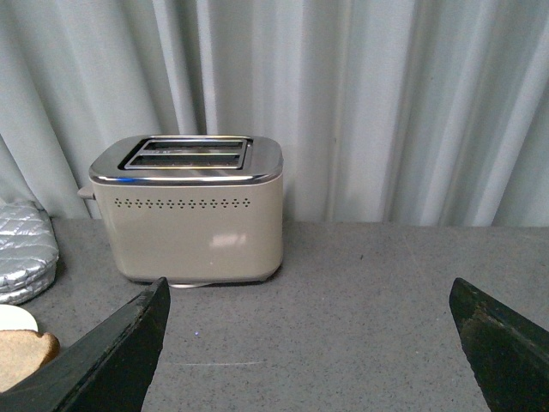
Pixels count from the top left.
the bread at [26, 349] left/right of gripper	left
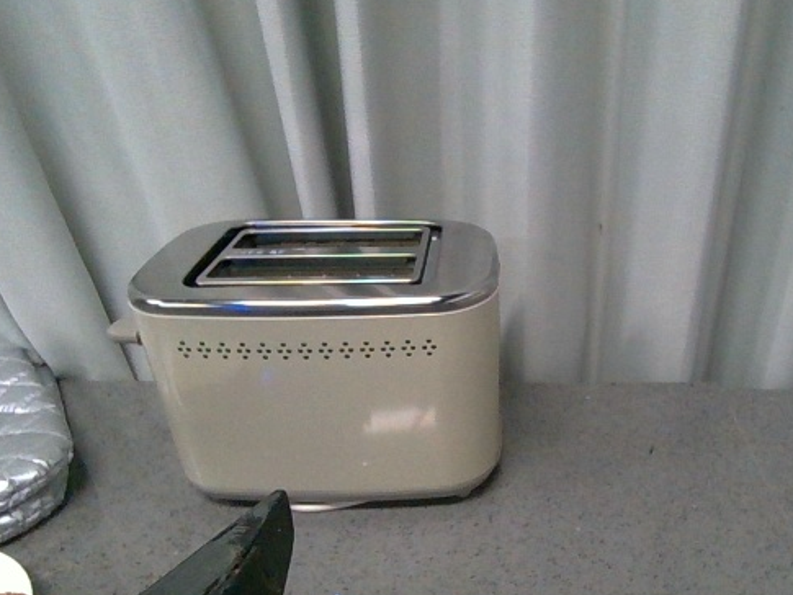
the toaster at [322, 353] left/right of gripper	left
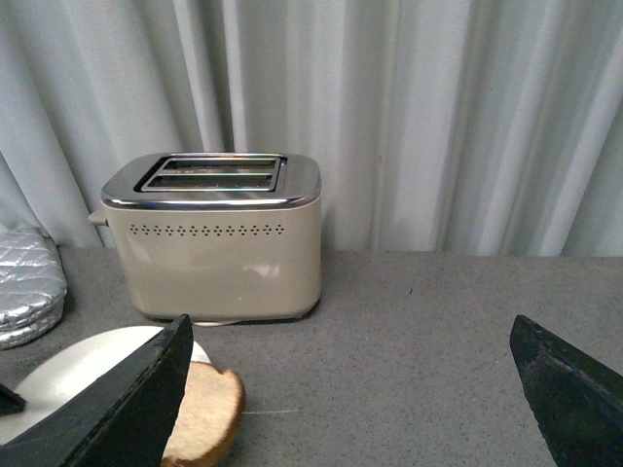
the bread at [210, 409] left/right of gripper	left
